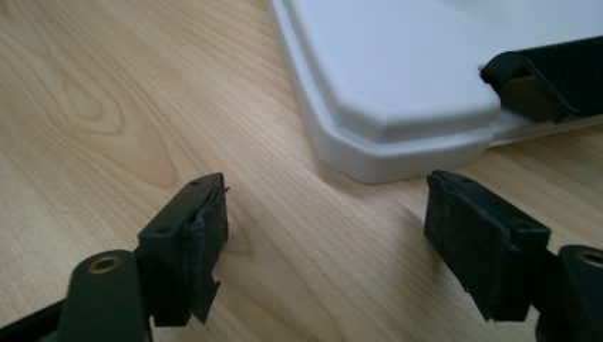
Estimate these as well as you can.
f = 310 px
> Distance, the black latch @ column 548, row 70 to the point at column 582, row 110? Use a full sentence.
The Euclidean distance from the black latch @ column 548, row 70 to the point at column 582, row 110 measures 0.015 m.
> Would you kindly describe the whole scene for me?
Two dark gripper jaws are open above a surface with a light wood grain. Beyond them is the corner of a smooth, pale plastic object, possibly a container lid, with a black strap-like or clip-like part on its right side.
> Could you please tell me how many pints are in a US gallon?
There are eight pints in a US gallon.
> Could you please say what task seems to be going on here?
Possibly approaching a pale plastic object
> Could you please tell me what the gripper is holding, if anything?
Nothing; the jaws are open.
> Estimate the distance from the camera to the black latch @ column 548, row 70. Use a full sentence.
From the look of it, the black latch @ column 548, row 70 is 0.095 m from the camera.
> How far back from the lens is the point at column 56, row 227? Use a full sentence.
Looking through the camera, the point at column 56, row 227 is about 0.111 m away.
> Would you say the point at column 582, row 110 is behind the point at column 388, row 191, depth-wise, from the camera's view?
nope
